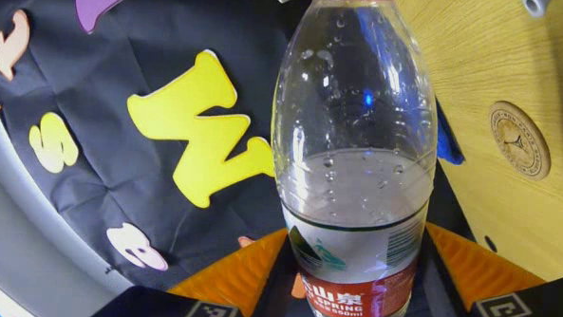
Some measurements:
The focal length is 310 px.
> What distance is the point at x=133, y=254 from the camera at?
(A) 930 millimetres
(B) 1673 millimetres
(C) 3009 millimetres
A
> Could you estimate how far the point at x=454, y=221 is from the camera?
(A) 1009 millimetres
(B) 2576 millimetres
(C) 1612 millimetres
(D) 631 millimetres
D
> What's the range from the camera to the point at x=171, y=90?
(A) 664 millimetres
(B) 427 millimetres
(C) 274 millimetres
A
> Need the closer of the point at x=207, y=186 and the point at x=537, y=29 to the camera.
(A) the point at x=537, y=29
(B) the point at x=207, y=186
A
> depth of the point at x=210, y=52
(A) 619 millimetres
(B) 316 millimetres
A
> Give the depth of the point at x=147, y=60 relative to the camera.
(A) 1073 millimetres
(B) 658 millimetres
B
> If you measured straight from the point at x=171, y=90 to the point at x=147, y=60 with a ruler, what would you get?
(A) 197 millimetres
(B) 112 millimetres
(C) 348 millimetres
B
